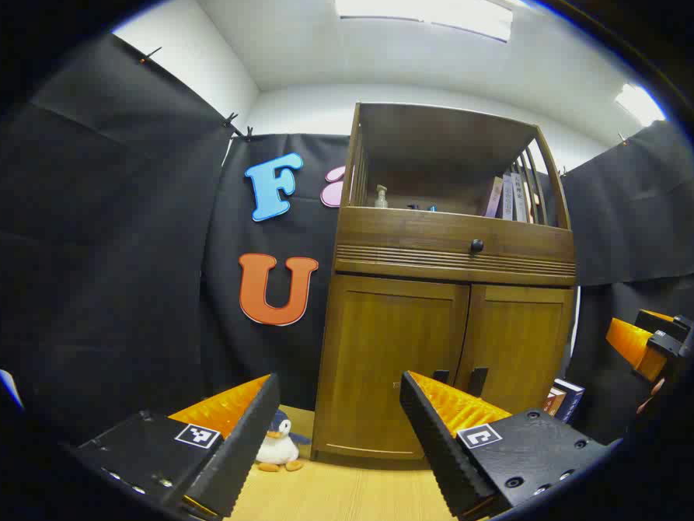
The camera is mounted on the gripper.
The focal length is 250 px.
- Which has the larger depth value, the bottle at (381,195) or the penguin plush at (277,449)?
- Looks like the bottle.
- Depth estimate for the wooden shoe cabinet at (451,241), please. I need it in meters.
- Its depth is about 0.471 m.
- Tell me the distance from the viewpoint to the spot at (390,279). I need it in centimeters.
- It's about 47.0 cm away.
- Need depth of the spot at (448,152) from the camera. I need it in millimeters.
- Roughly 805 mm.
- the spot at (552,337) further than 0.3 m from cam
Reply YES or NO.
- YES
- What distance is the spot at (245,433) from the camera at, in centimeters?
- It's about 7.6 cm away.
